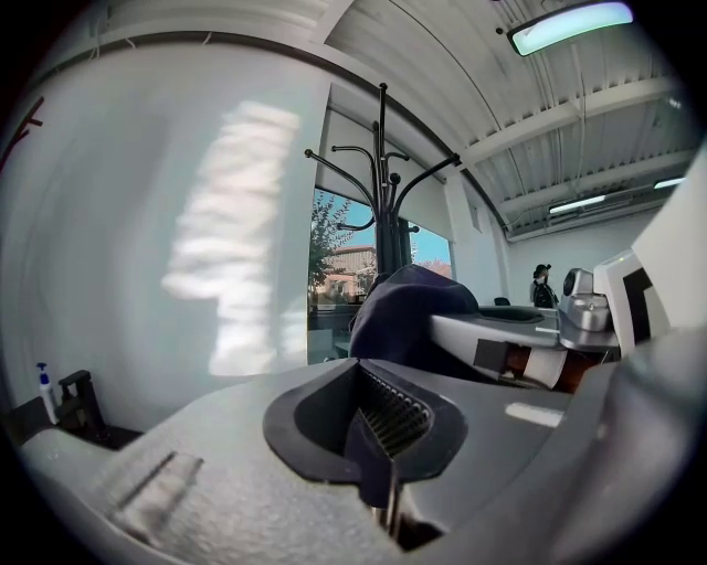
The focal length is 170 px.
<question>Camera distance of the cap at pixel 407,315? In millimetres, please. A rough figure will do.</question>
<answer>130</answer>
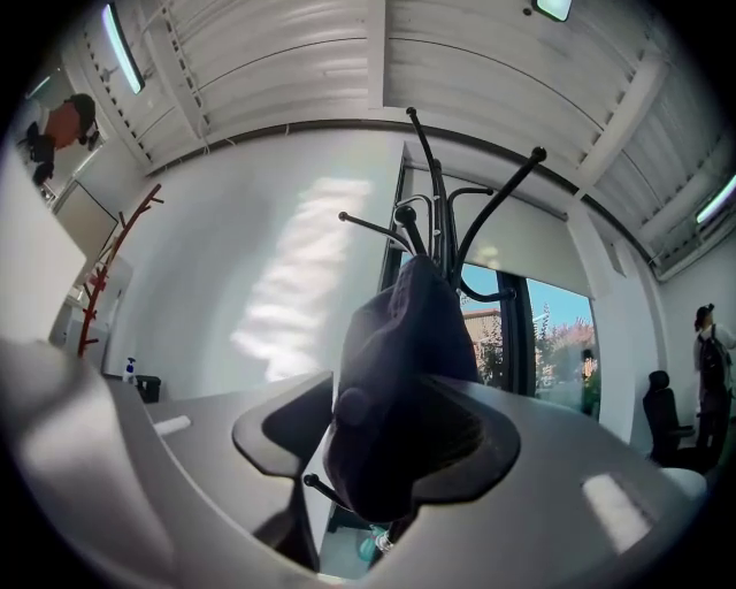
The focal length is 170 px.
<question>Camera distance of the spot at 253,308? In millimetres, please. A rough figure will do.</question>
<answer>478</answer>
